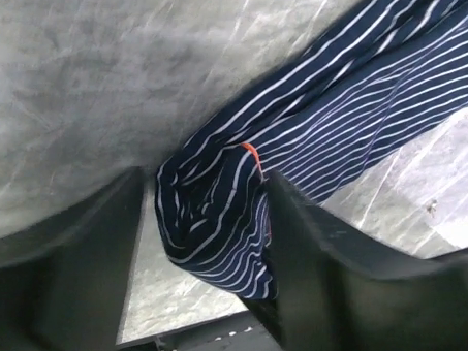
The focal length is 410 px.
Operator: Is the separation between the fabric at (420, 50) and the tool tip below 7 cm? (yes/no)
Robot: no
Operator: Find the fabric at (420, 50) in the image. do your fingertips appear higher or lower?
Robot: lower
